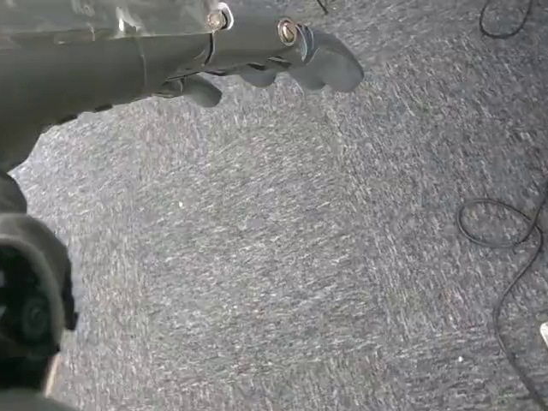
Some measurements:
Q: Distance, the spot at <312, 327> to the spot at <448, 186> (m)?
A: 0.299 metres
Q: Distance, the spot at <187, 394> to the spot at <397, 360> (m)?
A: 0.364 metres
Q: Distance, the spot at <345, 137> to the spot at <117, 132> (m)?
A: 0.567 metres
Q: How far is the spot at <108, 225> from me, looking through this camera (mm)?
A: 832 millimetres
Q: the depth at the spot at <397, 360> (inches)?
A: 20.2 inches
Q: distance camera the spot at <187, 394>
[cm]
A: 63.4 centimetres
